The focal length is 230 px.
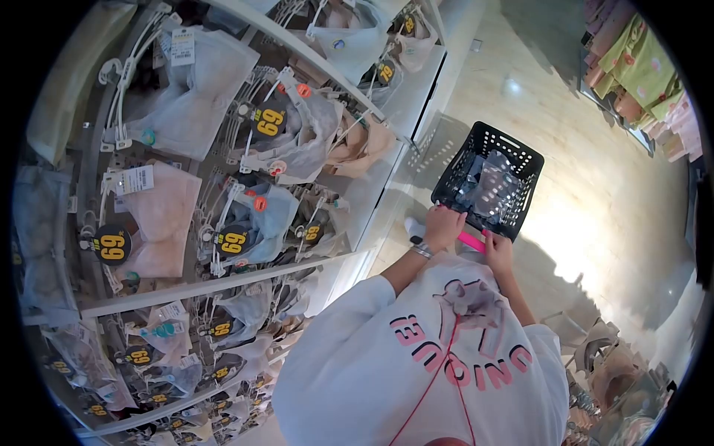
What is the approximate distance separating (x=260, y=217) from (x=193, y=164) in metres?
0.260

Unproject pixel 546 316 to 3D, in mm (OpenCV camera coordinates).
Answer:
(1171, 546, 1016)

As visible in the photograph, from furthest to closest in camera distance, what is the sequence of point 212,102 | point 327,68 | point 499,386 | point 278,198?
point 278,198
point 327,68
point 212,102
point 499,386

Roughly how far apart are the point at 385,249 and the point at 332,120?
3.882 feet

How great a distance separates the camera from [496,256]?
463 millimetres

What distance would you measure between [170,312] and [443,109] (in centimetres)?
166.7

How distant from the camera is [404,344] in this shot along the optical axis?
0.249 metres

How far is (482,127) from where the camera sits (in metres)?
0.878

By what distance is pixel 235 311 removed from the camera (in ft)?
2.134

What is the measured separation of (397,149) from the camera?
102.6 cm

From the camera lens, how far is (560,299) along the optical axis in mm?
1003

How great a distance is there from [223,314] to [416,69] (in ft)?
4.205

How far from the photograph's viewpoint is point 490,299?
31.7cm

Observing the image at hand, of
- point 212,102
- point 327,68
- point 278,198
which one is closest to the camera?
point 212,102

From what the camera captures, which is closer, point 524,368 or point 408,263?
point 524,368

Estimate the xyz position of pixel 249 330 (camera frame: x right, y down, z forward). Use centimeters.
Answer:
(-40.4, 35.9, 70.1)

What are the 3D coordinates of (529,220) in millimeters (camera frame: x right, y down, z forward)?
(1029, -65, 1127)

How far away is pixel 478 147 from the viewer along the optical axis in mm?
1051

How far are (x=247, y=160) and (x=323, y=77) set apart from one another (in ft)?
1.227

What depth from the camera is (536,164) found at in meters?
0.781

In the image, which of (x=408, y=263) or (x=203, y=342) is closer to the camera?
(x=408, y=263)

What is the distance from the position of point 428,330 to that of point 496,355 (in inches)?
4.07
